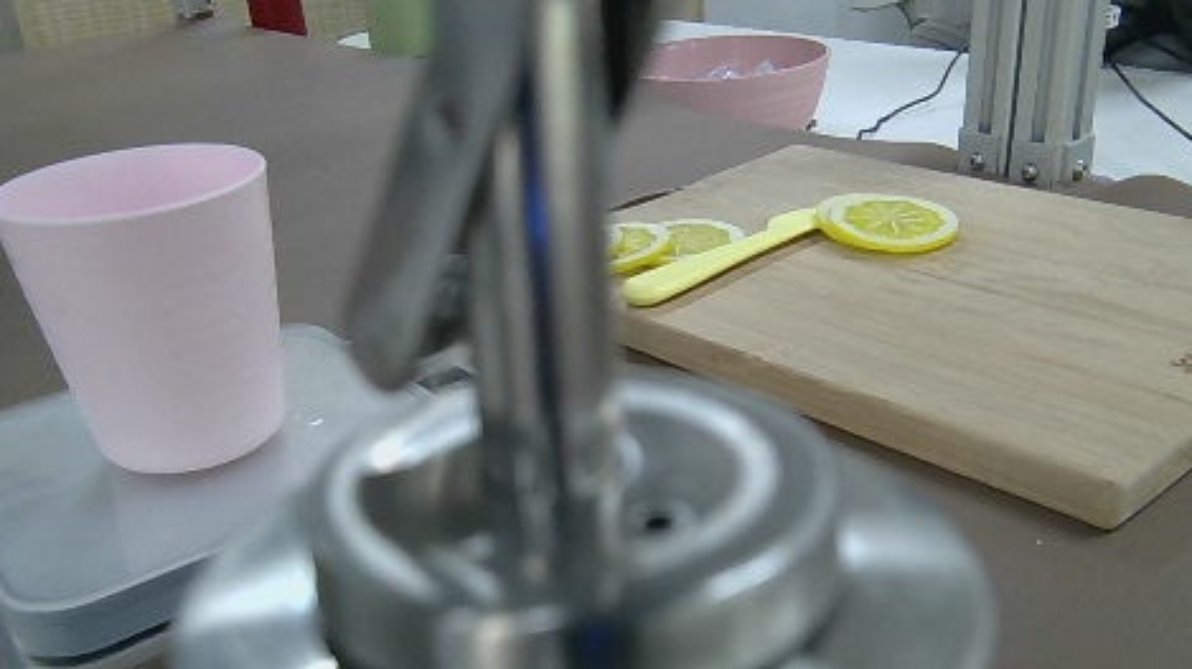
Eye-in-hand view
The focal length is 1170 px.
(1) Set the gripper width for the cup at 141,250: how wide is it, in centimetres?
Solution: About 6.5 centimetres across.
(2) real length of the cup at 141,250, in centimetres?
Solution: I make the cup at 141,250 about 10.3 centimetres.
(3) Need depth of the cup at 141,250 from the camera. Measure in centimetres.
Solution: The depth is 30.8 centimetres.
